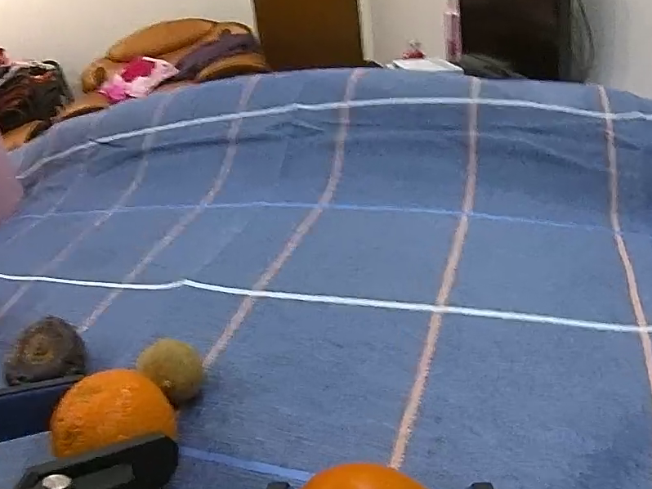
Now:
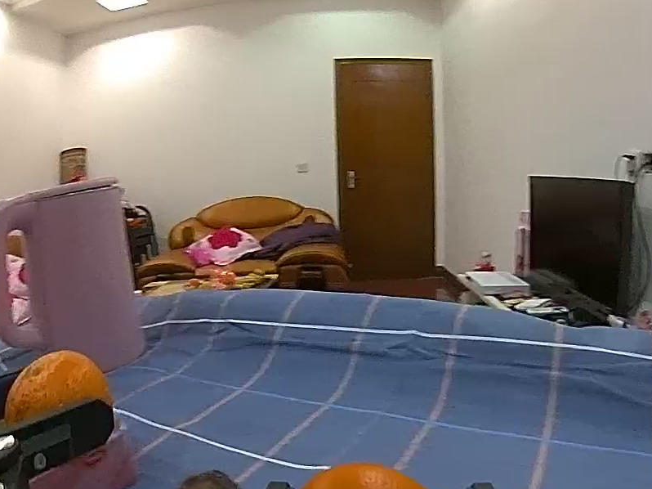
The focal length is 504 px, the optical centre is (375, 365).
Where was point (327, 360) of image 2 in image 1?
[202, 157]
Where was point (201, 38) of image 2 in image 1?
out of view
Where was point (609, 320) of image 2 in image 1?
hidden
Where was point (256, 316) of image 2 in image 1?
[126, 128]
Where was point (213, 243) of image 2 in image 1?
[126, 76]
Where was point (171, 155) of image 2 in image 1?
[70, 3]
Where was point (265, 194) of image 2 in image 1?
[174, 17]
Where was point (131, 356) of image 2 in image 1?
[8, 211]
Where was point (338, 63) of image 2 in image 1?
out of view
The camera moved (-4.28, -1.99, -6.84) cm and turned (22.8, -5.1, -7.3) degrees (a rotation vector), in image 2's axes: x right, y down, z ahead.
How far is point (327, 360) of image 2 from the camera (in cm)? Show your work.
Match in image 1: (202, 157)
Lens distortion: too large to triangulate
Depth by eye ≈ 46.3 cm
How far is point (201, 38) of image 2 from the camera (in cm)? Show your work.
Match in image 1: out of view, so can't triangulate
Depth by eye ≈ 360.0 cm
